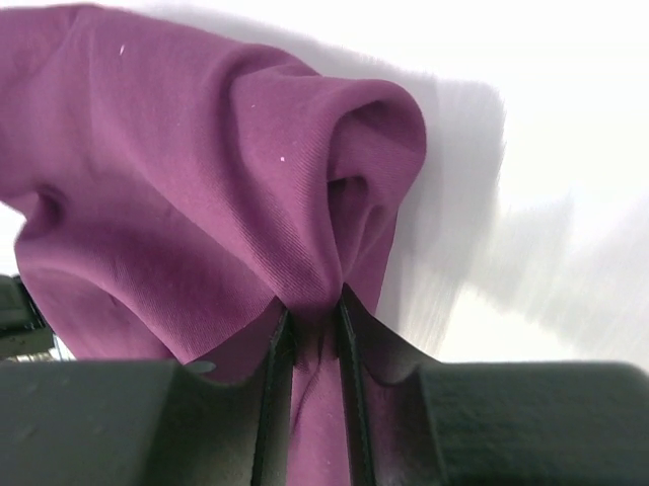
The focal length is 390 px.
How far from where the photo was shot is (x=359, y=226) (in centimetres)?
13.3

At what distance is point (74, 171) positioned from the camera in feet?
0.744

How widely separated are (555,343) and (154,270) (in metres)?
0.164

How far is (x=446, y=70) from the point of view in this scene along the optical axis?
125 mm

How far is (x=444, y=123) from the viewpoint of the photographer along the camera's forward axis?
0.429 feet

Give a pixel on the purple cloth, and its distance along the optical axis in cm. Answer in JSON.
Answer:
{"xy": [203, 182], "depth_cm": 13.6}

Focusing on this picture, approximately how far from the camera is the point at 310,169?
117 millimetres

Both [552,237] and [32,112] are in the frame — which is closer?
[552,237]

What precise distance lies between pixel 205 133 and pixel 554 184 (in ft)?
0.366

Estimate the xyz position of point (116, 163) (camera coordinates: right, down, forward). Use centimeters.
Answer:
(-10.5, -4.0, 20.0)

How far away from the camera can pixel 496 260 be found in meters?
0.132

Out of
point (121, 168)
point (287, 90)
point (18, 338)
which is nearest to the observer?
point (287, 90)

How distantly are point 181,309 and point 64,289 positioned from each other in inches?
3.92

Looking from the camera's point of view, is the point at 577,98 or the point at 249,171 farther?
the point at 249,171

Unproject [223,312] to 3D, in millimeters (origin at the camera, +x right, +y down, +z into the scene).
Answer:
(-40, 30, 165)

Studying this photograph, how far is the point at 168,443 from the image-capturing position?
1.21 inches

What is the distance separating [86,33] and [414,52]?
0.156m

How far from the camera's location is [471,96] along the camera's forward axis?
0.122 metres
